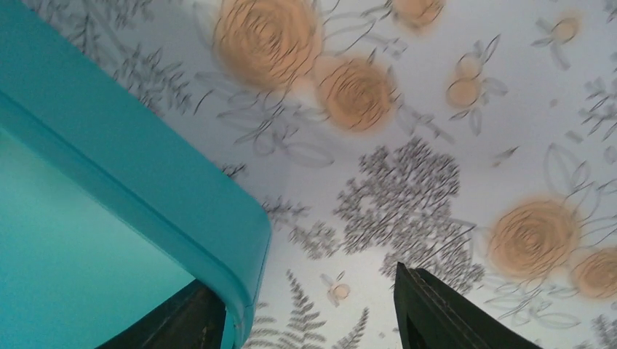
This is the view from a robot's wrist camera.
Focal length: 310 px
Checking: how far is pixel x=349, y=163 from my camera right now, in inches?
Its depth is about 5.2 inches.
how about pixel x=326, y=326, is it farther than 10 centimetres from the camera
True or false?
True
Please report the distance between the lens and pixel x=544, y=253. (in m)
It's about 0.144 metres away.
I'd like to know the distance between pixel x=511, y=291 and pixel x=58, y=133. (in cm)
Somewhere around 18.8 centimetres.
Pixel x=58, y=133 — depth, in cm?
Approximately 7.7 centimetres.
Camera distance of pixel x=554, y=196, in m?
Around 0.136 metres.
